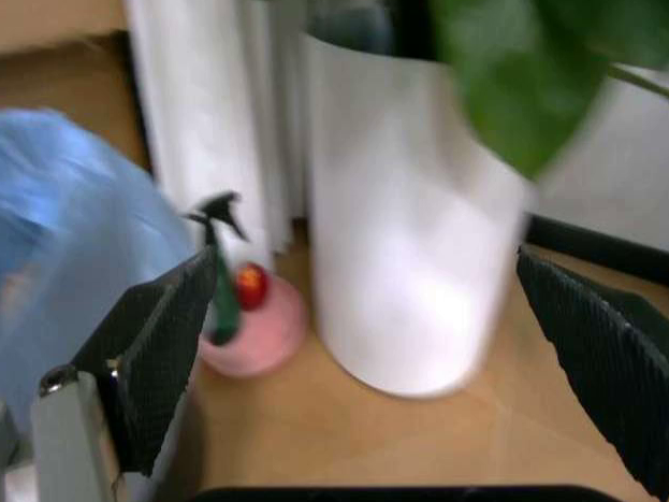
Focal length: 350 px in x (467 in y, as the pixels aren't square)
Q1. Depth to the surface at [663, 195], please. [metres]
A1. 0.753 m.

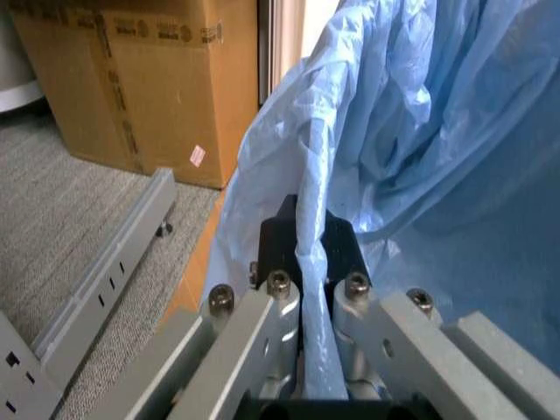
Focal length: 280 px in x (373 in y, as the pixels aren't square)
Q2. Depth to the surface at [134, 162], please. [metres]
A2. 0.826 m.

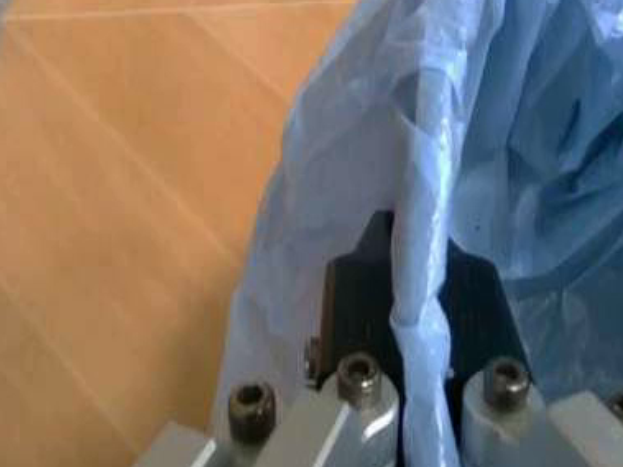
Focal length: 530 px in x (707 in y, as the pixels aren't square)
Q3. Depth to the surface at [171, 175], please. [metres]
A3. 0.536 m.

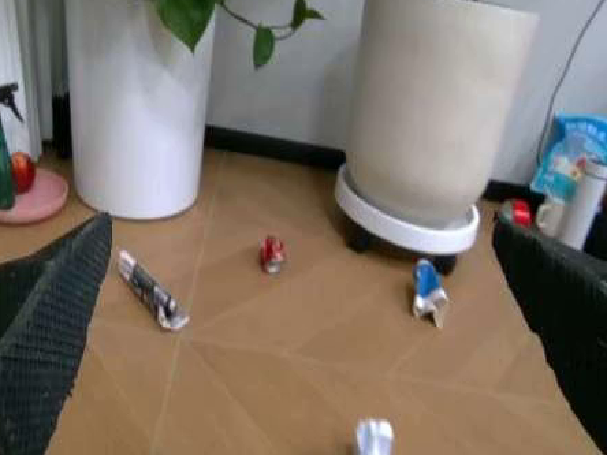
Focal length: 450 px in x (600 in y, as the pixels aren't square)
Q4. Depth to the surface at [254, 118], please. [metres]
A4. 1.580 m.

